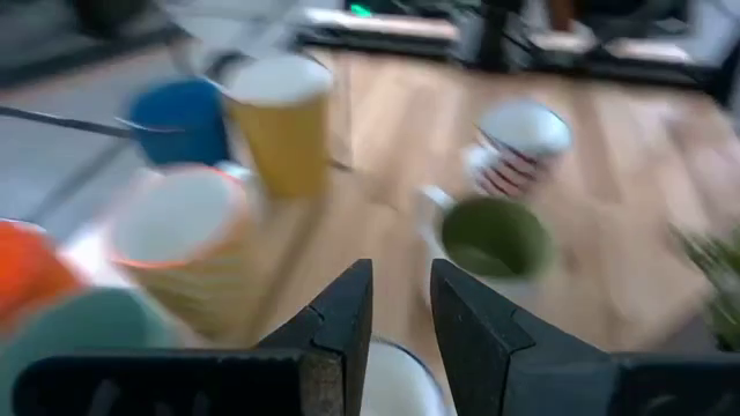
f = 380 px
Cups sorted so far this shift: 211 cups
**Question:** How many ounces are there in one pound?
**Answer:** 16 ounces

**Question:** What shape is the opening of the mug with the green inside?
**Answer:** Its opening is round.

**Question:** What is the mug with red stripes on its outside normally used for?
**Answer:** It is normally used for drinking hot drinks such as coffee or tea.

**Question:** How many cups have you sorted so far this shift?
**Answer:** 211 cups

**Question:** How do the spot at pixel <29, 79> and the spot at pixel <530, 183> compare, which is closer to the camera?
**Answer:** The spot at pixel <530, 183>

**Question:** How far from the spot at pixel <109, 78> is the spot at <398, 381>?
**Answer:** 3000 millimeters

**Question:** Which one is less deep in the scene, the spot at pixel <257, 373> or the spot at <398, 381>?
**Answer:** The spot at pixel <257, 373>

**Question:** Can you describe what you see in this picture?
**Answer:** A blurry view past two black gripper fingers shows several colourful cups and mugs on a light wooden surface, with some green leaves at the right edge.

